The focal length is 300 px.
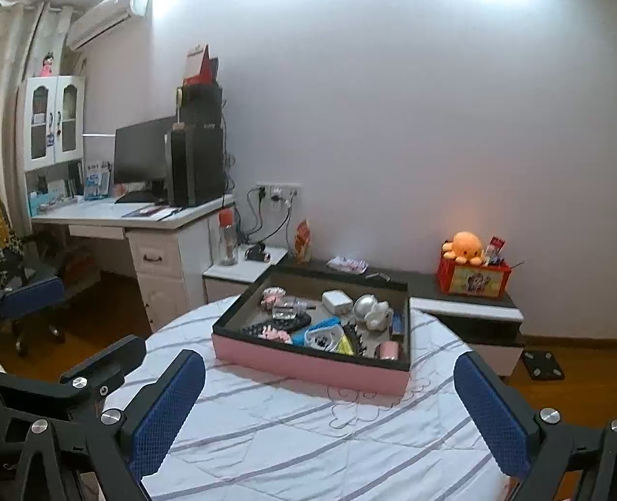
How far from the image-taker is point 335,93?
4.225 ft

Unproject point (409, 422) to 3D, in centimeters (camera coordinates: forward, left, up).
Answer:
(30.5, -12.1, -20.8)

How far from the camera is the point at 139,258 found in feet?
3.92

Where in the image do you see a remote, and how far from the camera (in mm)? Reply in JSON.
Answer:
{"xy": [280, 322], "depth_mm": 487}

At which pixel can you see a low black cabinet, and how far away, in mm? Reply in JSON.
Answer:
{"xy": [469, 310], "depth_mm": 1112}

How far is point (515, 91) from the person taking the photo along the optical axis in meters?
1.04

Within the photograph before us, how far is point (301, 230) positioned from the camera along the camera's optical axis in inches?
57.40

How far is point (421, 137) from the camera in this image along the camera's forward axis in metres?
1.26

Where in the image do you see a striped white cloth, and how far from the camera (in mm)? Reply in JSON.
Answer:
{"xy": [309, 459], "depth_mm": 263}

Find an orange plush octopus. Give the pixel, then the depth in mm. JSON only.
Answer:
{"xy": [466, 247], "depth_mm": 1176}

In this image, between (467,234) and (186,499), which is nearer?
(186,499)

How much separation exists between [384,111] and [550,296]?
1.39m

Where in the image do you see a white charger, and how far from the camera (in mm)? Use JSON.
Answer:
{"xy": [335, 301], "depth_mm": 537}

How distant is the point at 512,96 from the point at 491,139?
275 mm

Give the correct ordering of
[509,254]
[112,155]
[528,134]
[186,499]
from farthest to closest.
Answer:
[112,155]
[509,254]
[528,134]
[186,499]

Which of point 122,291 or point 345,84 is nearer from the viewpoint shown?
point 345,84

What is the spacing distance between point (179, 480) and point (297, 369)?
0.22 m

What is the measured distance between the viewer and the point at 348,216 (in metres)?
1.47

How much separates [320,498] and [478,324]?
1.15 meters

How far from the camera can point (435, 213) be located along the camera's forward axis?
1.36 metres

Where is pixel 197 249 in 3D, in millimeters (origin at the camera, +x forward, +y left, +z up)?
(1279, 501, 9)

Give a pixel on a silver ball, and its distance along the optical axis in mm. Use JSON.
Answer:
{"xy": [364, 306], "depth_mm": 500}

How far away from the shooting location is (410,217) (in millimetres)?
1397
